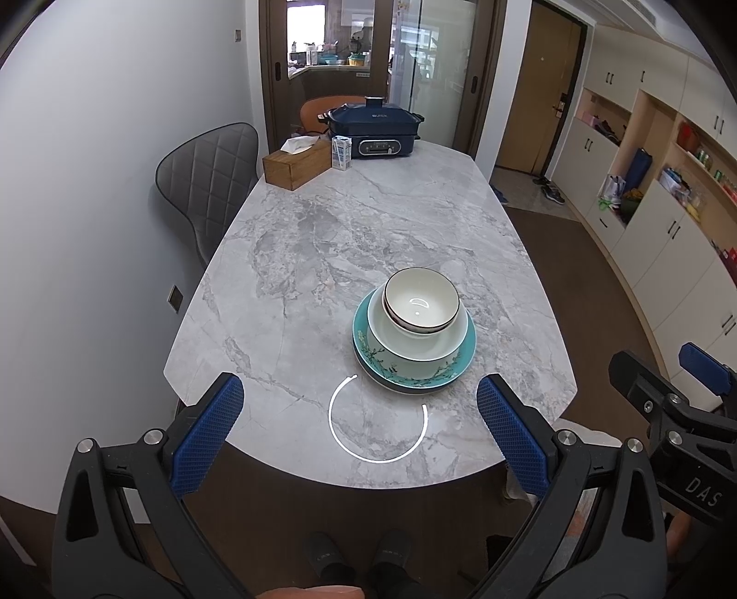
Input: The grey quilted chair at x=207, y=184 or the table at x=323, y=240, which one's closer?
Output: The table.
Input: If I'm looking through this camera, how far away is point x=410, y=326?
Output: Around 15.6 in.
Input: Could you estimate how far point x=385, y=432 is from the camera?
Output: Around 15.4 in.
